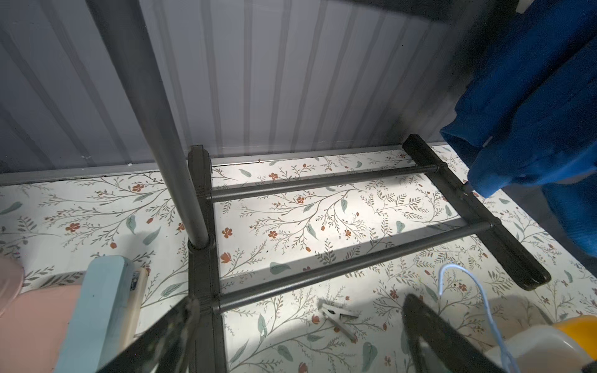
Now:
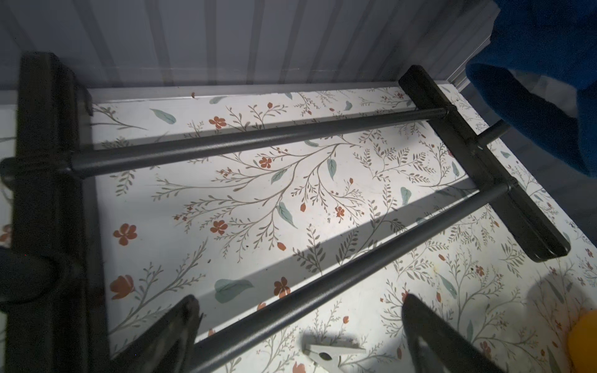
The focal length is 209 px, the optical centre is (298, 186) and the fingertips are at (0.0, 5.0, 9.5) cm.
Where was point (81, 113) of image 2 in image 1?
[210, 172]
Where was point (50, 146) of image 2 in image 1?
[203, 187]
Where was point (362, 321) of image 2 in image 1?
[358, 301]
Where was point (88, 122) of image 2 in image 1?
[211, 176]
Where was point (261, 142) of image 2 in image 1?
[298, 187]
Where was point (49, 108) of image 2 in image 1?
[202, 170]
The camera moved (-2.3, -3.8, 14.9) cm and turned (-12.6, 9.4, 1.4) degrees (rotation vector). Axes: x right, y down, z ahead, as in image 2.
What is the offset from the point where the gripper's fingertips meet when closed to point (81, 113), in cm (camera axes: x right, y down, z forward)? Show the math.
Same point in image 1: (210, 172)
Lens distortion: small
Corrected for the turn = (210, 172) rotated by (12.6, -9.4, -1.4) degrees = (160, 124)
Shift in x = 160 - 81 = 79 px
Pixels from centre = 160 - 298 = -138 px
Depth = (focal length × move right - pixels from centre × move ahead) / shift = (209 × (-2.3) - (-138) × 14.9) / 79 = (-480.7 - (-2056.2)) / 79 = 1575.5 / 79 = 19.9 cm
Right of the camera ≈ -20.7 cm
Down from the camera ≈ -6.5 cm
From the fingertips = (right, down, depth) - fingertips = (-20.7, -6.5, 19.9) - (0.0, 5.0, 9.5) = (-20.7, -11.5, 10.4) cm
Between the fingers? no
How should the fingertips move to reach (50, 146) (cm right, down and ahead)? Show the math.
Same point in image 1: (203, 187)
Lens distortion: small
Corrected for the turn = (203, 187) rotated by (12.6, -9.4, -1.4) degrees = (154, 141)
Shift in x = 154 - 50 = 104 px
Pixels from centre = 154 - 298 = -144 px
Depth = (focal length × move right - pixels from centre × move ahead) / shift = (209 × (-2.3) - (-144) × 14.9) / 104 = (-480.7 - (-2145.6)) / 104 = 1664.9 / 104 = 16.0 cm
Right of the camera ≈ -19.0 cm
Down from the camera ≈ -2.9 cm
From the fingertips = (right, down, depth) - fingertips = (-19.0, -2.9, 16.0) - (0.0, 5.0, 9.5) = (-19.0, -7.9, 6.5) cm
Between the fingers? no
